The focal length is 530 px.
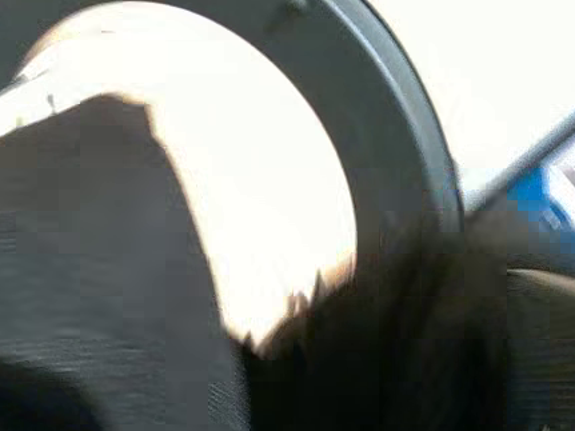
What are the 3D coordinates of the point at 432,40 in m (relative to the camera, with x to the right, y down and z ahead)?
(0.104, -0.126, 0.390)

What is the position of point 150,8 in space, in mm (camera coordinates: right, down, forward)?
(-84, -126, 315)

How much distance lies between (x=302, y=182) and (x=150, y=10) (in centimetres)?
14.0

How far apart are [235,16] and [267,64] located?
33 millimetres

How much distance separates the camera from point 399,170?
297 mm

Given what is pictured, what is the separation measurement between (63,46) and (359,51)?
19.1 centimetres

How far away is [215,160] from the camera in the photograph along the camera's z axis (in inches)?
12.40

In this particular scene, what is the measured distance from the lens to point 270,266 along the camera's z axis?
26.8 cm

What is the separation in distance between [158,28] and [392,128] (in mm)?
152

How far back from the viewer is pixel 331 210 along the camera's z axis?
0.29 m

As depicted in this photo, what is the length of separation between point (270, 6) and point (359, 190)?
0.11 m

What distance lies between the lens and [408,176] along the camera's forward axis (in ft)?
0.97

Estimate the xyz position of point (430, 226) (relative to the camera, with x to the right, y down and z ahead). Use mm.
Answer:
(79, 6, 298)

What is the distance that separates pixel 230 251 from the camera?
270 millimetres

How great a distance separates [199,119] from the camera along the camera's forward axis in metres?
0.31

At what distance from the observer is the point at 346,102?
295 mm

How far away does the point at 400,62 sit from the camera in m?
0.29

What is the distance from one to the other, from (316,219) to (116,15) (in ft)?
0.60
